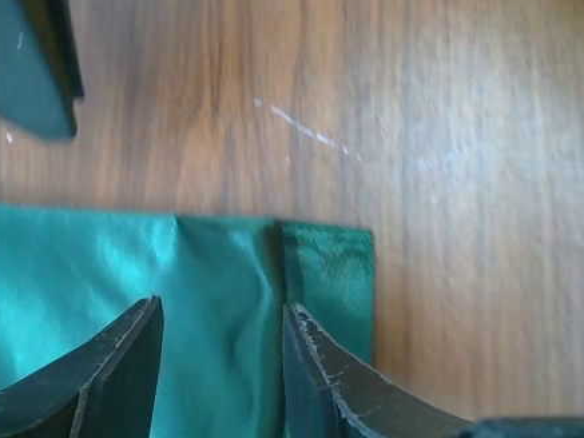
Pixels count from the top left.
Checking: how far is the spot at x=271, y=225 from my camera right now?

Roughly 0.181 m from the viewpoint.

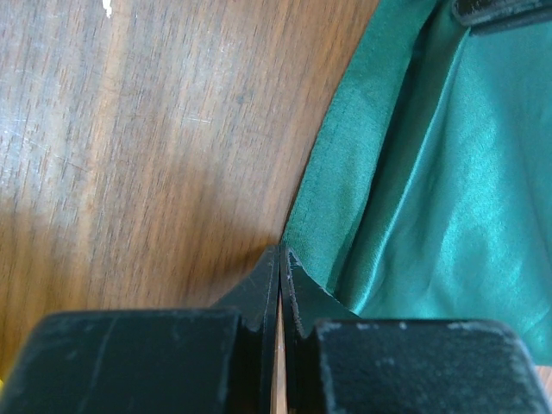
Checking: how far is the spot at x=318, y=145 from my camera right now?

Roughly 0.151 m from the viewpoint.

